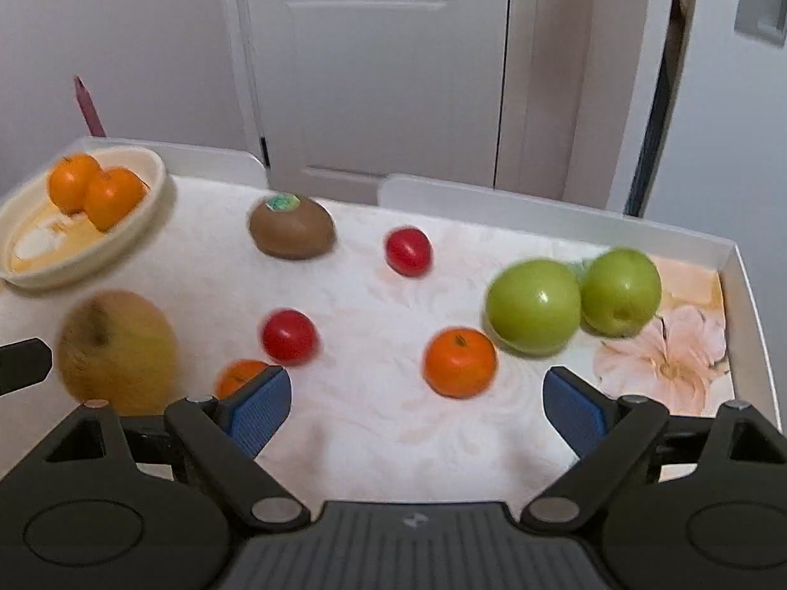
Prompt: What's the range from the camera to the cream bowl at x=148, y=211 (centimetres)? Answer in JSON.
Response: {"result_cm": 33.9}

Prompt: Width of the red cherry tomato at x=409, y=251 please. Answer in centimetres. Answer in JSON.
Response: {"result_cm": 3.1}

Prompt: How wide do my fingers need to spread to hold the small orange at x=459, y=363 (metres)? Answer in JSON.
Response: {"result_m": 0.039}

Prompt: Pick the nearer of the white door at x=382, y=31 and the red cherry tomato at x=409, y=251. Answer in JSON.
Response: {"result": "red cherry tomato"}

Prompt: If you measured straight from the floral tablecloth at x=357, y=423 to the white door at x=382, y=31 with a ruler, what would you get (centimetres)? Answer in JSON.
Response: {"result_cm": 109.1}

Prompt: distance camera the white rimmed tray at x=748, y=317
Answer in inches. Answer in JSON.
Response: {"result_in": 9.2}

